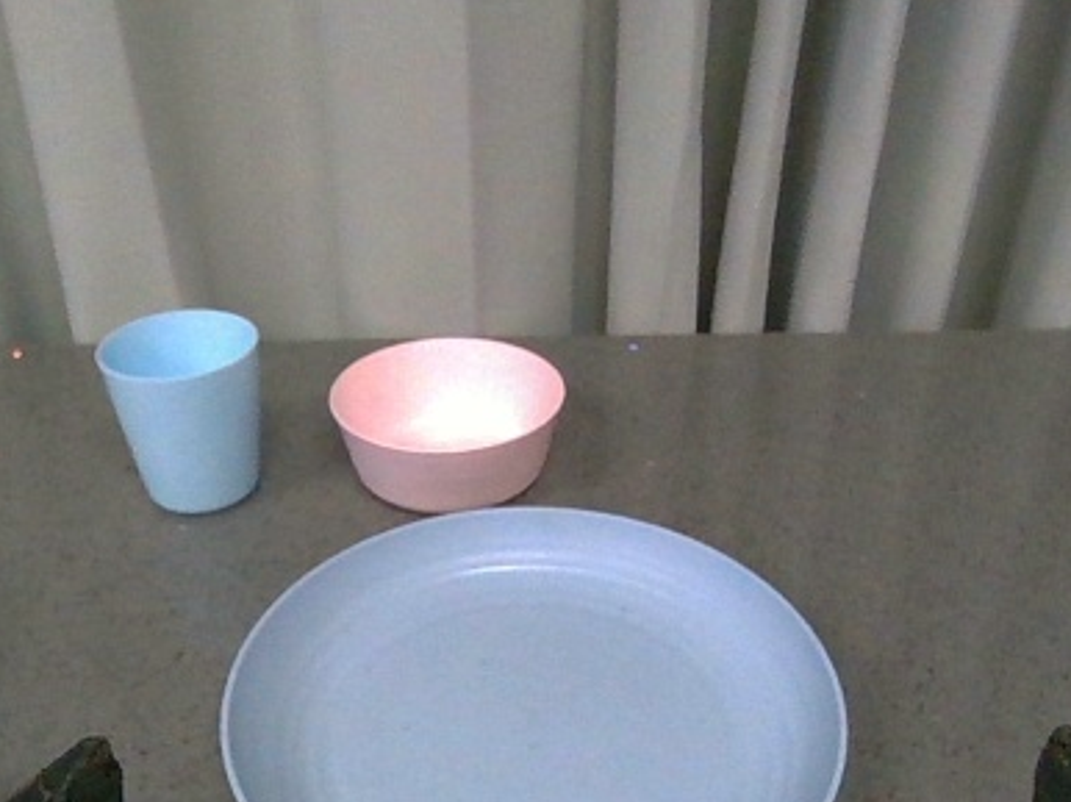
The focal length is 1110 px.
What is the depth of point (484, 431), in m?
0.605
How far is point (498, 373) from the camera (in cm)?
60.4
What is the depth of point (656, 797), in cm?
38.8
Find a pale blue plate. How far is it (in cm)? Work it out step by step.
Position in the image: (534, 725)
Opposite edges: (220, 734), (850, 734)
Span in the image = 850 - 220 = 630 px
True span ≈ 21.9 cm
Distance = focal length · true span / span in the image = 1110 · 21.9 / 630 = 38.6 cm
